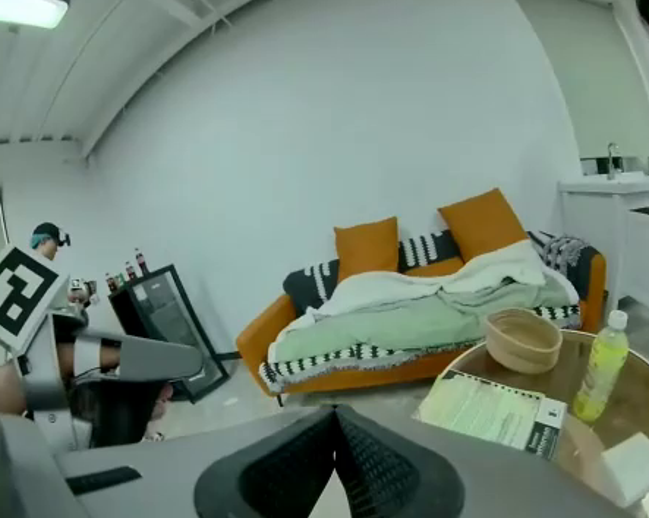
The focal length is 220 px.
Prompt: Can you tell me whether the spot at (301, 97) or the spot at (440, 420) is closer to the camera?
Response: the spot at (440, 420)

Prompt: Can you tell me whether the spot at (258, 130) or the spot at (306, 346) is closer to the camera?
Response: the spot at (306, 346)

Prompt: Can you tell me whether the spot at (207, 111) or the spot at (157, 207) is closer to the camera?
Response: the spot at (207, 111)

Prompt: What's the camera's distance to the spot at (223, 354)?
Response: about 6 feet

